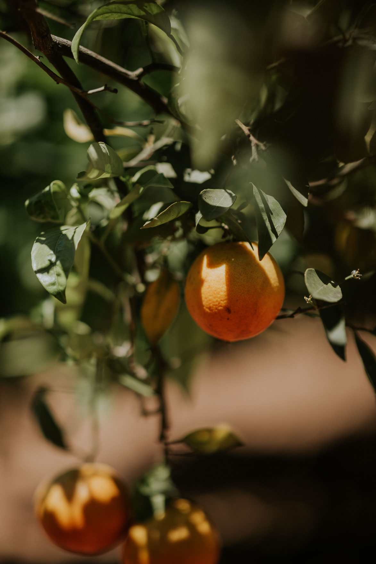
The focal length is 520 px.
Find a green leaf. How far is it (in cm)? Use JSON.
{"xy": [56, 257], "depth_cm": 33.1}
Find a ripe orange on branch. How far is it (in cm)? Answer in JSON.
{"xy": [234, 291], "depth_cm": 36.1}
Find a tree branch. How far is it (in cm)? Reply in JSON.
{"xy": [118, 75], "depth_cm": 37.9}
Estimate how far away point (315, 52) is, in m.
0.349
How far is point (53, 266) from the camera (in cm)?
32.7
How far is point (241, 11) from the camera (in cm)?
32.9
